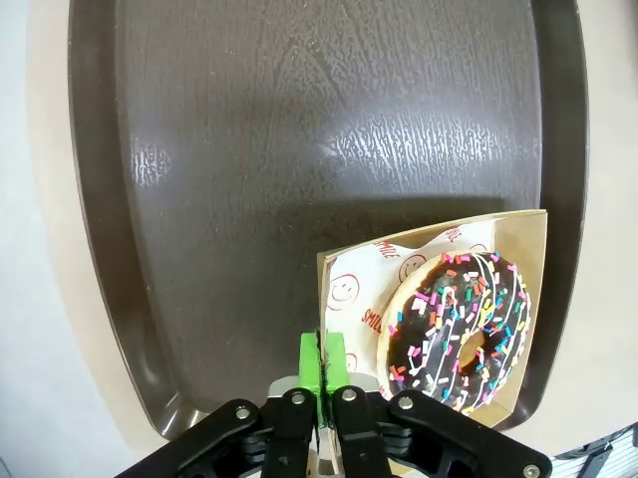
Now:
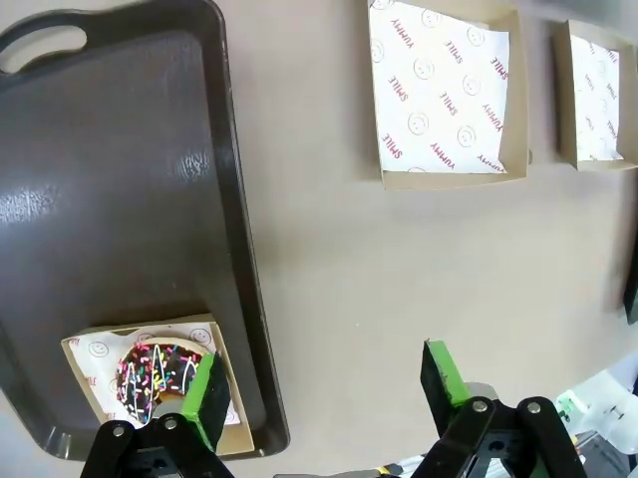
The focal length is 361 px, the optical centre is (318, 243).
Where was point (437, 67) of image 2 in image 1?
out of view
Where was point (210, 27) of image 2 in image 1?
out of view
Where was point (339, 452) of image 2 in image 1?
[550, 429]
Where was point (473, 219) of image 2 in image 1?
out of view
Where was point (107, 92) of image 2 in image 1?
out of view
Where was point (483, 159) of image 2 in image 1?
out of view
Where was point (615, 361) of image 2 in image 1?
out of view
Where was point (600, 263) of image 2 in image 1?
out of view
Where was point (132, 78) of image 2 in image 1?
out of view
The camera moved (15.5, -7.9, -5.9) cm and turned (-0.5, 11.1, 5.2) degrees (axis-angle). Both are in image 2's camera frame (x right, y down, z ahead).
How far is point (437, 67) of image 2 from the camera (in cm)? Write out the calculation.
Match in image 1: out of view, so can't triangulate
Depth ≈ 24.5 cm
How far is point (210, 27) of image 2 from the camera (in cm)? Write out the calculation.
Match in image 1: out of view, so can't triangulate
Depth ≈ 19.8 cm
